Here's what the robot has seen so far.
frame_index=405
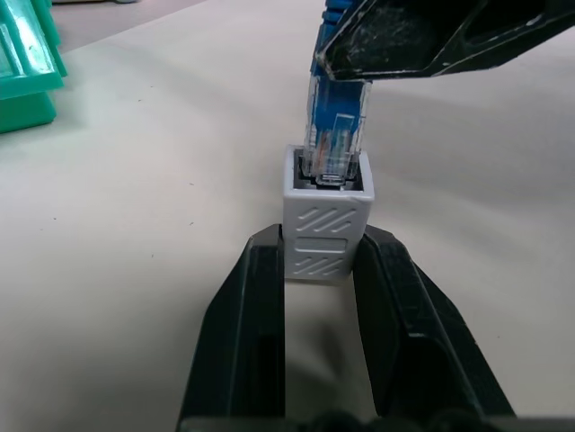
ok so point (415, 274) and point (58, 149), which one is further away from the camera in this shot Looks like point (58, 149).
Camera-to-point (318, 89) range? It's 2.9 inches away.
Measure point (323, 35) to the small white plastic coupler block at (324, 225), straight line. Roughly 1.6 inches.
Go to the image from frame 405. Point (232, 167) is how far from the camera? Close to 5.5 inches.
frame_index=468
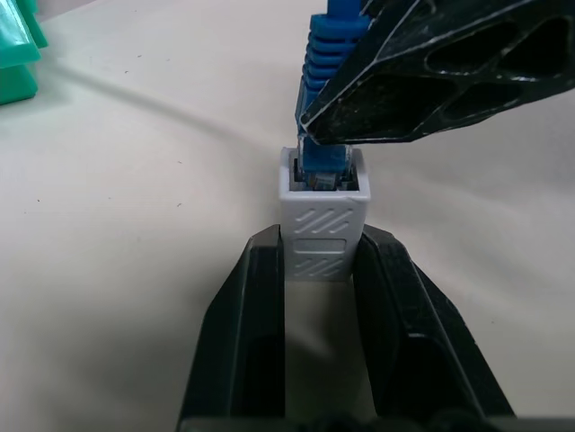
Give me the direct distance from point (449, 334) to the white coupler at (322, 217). I get 1.4 inches.
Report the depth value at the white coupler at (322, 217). The white coupler at (322, 217) sits about 3.2 inches away.
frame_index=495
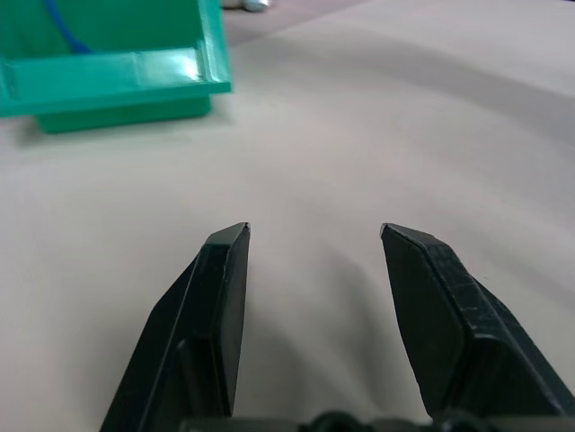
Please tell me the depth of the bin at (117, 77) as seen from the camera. I'd estimate 6.7 inches.
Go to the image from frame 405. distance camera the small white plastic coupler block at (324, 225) That's 3.4 inches.
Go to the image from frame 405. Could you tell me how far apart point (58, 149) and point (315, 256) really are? It comes to 4.8 inches.
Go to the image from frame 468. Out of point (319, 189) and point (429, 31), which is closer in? Point (429, 31).
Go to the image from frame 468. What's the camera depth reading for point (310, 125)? I'd estimate 2.8 inches.
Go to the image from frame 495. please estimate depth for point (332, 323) Its depth is about 4.3 inches.
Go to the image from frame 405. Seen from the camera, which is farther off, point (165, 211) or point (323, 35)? Point (165, 211), by depth.
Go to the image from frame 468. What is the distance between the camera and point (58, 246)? It's roughly 4.2 inches from the lens.
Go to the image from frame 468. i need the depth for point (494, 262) It's 3.9 inches away.
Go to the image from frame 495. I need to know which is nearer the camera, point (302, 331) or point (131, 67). Pretty sure it's point (302, 331).
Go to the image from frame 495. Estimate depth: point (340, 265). Estimated at 4.9 inches.
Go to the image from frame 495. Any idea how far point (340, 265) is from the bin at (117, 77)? About 5.5 inches, straight-line.
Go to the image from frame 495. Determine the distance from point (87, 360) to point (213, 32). They're about 6.2 inches apart.
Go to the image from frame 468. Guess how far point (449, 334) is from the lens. About 2.4 inches from the camera.
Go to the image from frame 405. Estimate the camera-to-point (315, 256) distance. Roughly 3.6 inches from the viewpoint.
